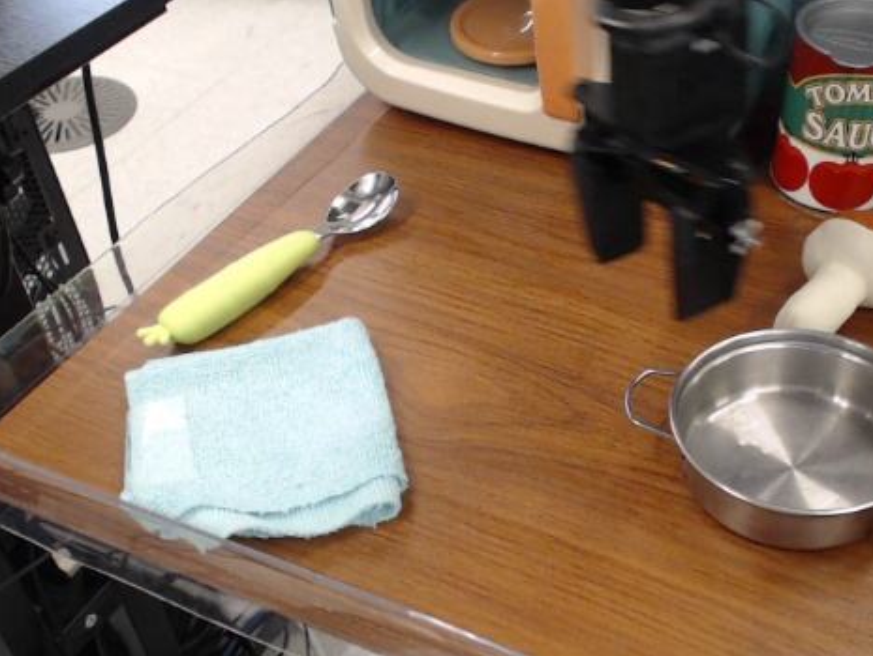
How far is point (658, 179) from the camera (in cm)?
42.4
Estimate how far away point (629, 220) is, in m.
0.471
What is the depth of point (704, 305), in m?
0.433
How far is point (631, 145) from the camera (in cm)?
41.2
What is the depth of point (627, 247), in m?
0.478
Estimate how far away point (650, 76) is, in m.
0.389
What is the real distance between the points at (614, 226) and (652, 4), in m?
0.107
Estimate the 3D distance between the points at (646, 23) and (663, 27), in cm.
0.6
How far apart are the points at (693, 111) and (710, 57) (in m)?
0.019
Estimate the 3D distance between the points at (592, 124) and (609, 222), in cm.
4.0
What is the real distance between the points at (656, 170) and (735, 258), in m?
0.045
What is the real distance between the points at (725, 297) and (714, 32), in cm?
9.8
